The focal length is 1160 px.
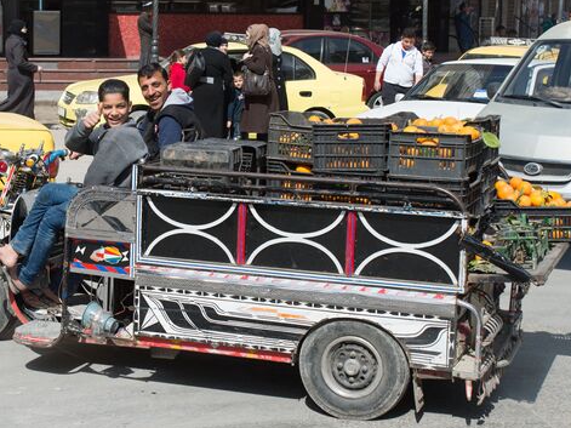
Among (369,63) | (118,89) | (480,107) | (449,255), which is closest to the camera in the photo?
(449,255)

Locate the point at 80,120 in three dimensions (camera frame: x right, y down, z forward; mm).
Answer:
(-1298, -592, 7357)

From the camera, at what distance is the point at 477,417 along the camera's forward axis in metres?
6.31

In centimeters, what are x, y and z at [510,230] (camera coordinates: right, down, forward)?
(126, 9, 646)

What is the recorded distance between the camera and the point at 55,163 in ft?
24.7

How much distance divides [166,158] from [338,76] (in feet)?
35.9

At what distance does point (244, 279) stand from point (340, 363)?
2.22ft

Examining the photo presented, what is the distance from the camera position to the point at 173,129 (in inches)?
312

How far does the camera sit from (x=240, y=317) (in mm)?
6256

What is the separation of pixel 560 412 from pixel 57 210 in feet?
10.2

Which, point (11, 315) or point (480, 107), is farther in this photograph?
point (480, 107)

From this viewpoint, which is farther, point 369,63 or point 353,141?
point 369,63

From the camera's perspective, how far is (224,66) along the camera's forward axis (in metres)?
12.9

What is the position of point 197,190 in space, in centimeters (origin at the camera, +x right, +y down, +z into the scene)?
(-48, -13, 631)

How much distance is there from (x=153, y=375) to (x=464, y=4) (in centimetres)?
2645

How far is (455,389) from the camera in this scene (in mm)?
6785

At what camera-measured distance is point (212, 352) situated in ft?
20.9

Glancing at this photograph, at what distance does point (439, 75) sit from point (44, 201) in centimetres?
822

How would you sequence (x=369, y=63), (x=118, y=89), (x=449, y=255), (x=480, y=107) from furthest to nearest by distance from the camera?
1. (x=369, y=63)
2. (x=480, y=107)
3. (x=118, y=89)
4. (x=449, y=255)

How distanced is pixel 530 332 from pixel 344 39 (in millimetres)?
11988

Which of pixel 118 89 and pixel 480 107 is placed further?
pixel 480 107

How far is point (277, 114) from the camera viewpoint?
6.81 meters

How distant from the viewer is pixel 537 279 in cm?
599
